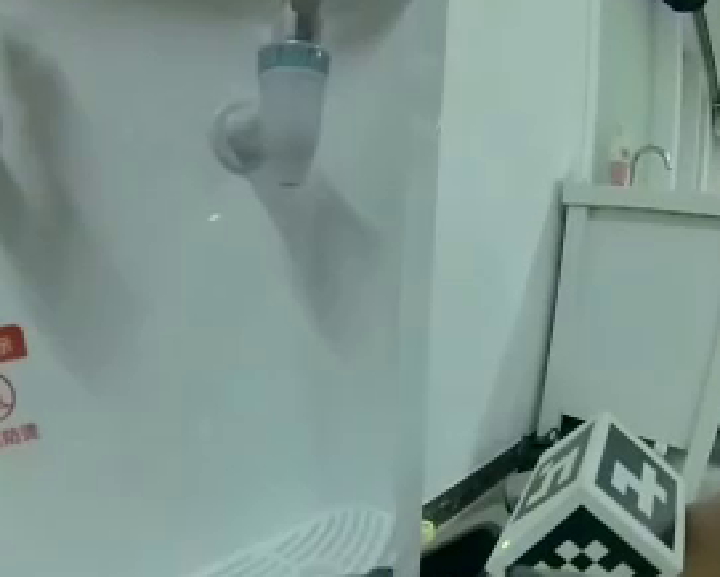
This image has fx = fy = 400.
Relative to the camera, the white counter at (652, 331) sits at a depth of 794 mm.
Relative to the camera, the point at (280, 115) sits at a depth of 137 mm.
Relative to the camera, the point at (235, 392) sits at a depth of 183 mm.
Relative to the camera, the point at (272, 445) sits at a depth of 196 mm.
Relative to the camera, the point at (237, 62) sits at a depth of 170 mm.
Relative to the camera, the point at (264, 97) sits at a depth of 139 mm.
